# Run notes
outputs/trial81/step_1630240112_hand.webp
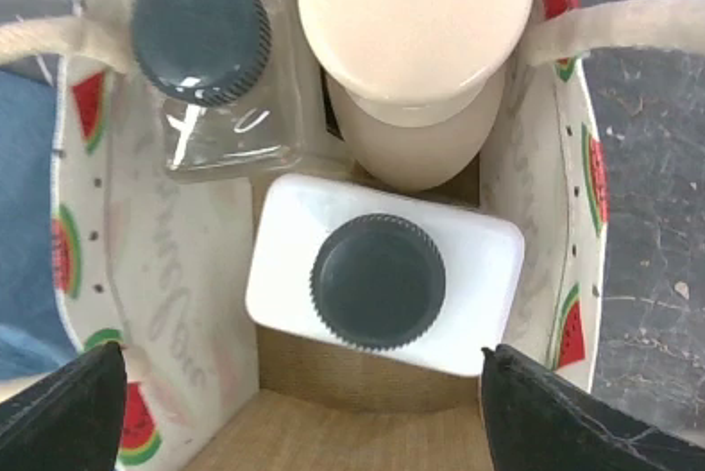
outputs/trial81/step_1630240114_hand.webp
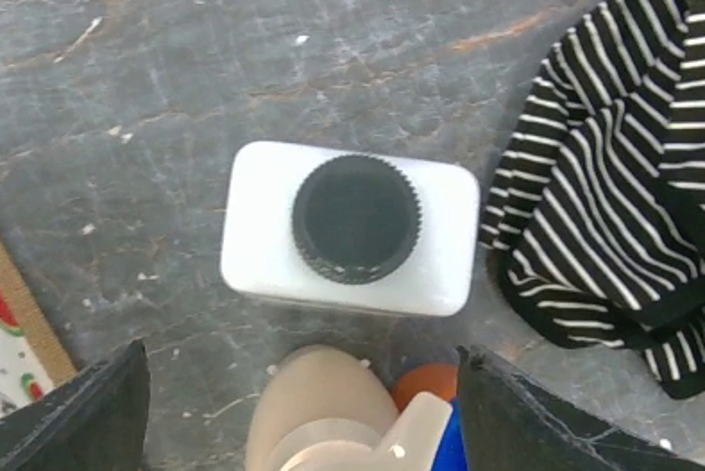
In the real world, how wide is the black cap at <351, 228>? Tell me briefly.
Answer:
roughly 0.035 metres
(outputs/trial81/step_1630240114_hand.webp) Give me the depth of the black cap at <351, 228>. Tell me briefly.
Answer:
Estimated at 0.191 metres.
